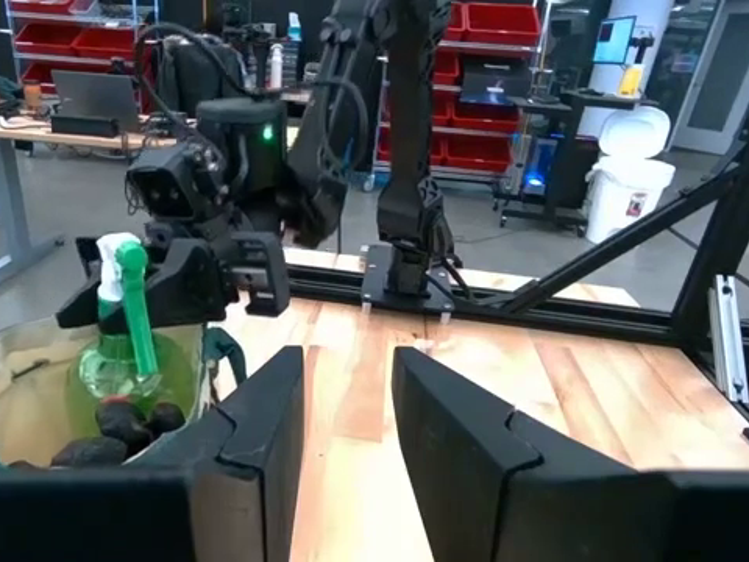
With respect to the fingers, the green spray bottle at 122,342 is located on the left.
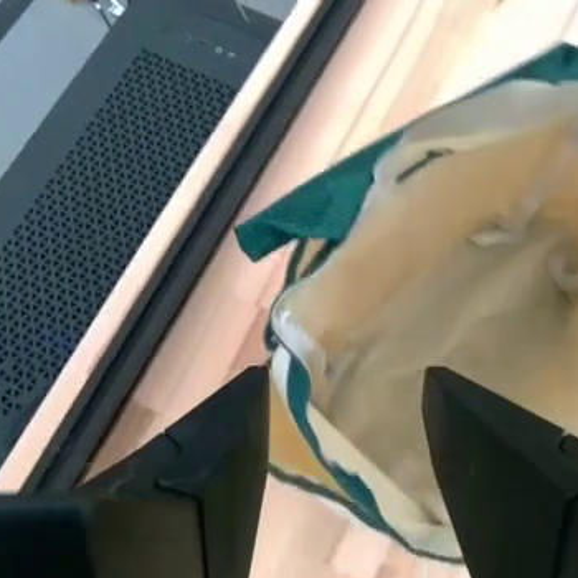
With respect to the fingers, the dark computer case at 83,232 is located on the left.
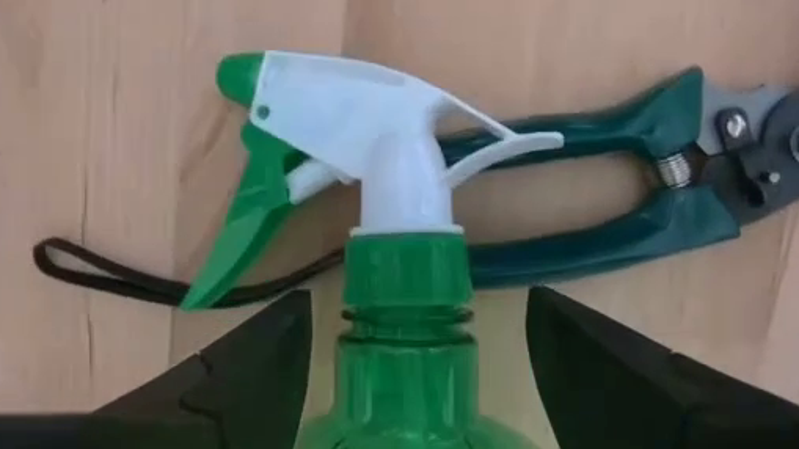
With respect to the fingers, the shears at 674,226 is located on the right.
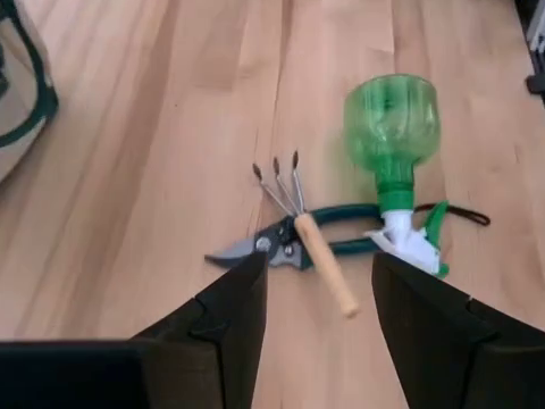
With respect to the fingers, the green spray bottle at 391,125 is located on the right.
